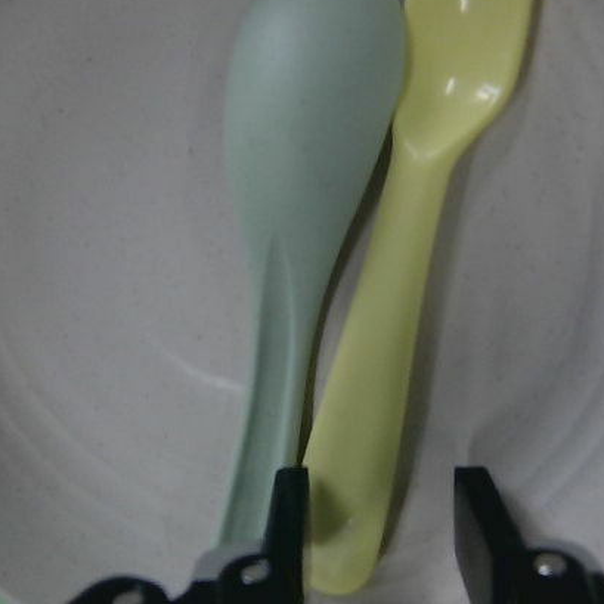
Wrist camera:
For the off-white plate near 46,276 to get to the mint-green spoon near 299,129, it must be dragged across the image to the right.
The off-white plate near 46,276 lies, in relation to the yellow fork near 424,248, on the left side of it in the image.
In this shot, the vertical image direction of the mint-green spoon near 299,129 with respect to the off-white plate near 46,276 is up.
